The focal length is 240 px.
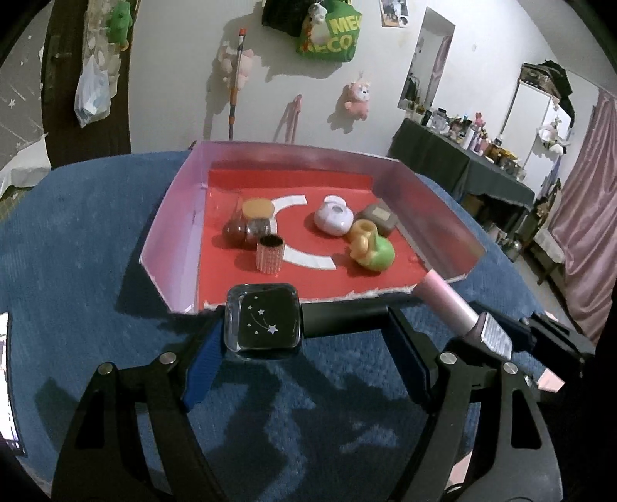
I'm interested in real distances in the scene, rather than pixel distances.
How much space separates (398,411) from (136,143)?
67.75 inches

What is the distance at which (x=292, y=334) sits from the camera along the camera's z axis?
9.7 centimetres

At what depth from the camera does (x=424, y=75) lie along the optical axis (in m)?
1.229

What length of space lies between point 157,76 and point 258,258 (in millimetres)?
1443

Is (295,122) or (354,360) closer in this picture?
(354,360)

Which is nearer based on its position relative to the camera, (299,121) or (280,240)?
(280,240)

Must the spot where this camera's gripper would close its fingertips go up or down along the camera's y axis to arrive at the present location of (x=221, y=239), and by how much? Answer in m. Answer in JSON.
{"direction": "up", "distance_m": 0.042}

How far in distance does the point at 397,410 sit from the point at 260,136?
4.905 feet

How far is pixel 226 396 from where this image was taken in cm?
13.4

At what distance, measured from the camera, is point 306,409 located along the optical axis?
0.451 feet

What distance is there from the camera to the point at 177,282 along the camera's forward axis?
0.180 m

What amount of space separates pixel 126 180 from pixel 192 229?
7.59 inches

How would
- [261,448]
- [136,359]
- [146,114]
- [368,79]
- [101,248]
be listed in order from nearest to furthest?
[261,448], [136,359], [101,248], [146,114], [368,79]

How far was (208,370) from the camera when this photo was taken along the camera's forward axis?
0.255 ft

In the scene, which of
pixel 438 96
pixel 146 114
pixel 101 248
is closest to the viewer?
pixel 101 248

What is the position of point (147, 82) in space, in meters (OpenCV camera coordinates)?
(-0.918, -0.949, 0.899)

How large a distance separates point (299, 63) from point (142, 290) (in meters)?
1.412

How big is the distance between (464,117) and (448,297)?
1970 millimetres

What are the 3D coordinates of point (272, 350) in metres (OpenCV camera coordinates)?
(-0.014, 0.044, 0.093)

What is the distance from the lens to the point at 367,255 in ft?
0.768

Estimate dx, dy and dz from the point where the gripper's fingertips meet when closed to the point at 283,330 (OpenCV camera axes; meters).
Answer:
(-0.010, 0.001, -0.034)

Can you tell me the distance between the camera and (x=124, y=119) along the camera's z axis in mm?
945

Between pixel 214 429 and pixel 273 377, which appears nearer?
pixel 214 429

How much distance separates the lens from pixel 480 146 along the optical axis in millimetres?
1351

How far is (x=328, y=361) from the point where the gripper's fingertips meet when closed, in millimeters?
69

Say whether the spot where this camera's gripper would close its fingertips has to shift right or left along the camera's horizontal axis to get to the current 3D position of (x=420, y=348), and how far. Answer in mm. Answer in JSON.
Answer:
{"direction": "right", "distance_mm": 44}

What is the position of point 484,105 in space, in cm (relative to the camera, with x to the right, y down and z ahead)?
(157.9, -124.9, 137.0)
